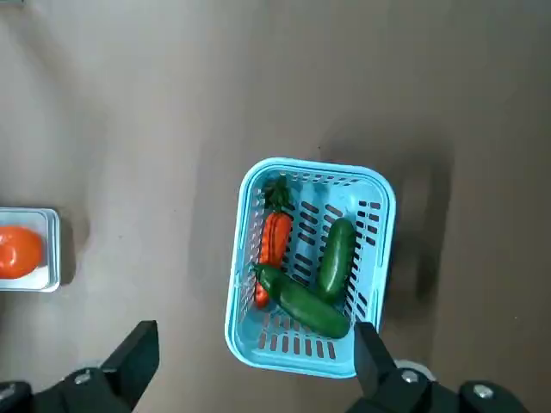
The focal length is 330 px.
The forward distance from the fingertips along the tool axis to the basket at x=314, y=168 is twenty-eight centimetres.
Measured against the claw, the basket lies right.
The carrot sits thirty-eight centimetres from the gripper's fingertips.
